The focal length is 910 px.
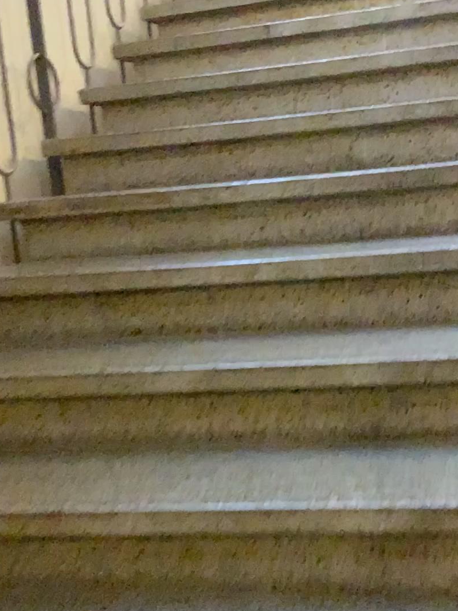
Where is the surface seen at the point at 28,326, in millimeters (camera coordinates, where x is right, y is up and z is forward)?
(-470, -51, 2182)

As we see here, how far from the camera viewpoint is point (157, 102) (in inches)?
120

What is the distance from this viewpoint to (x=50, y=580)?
5.26ft

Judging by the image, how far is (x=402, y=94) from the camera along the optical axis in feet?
8.48

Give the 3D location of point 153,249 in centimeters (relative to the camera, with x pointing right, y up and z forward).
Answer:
(-18, 14, 224)

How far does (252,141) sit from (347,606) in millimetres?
1513

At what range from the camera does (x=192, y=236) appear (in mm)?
2262

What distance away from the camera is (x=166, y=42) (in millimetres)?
3441

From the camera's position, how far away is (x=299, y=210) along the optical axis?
2.29 m

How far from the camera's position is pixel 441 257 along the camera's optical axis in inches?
77.7

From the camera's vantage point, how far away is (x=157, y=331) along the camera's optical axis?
6.54 ft

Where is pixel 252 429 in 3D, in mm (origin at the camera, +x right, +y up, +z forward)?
(46, -245, 1792)

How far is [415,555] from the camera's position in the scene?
1.41 metres

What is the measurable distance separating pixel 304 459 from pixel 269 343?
10.9 inches
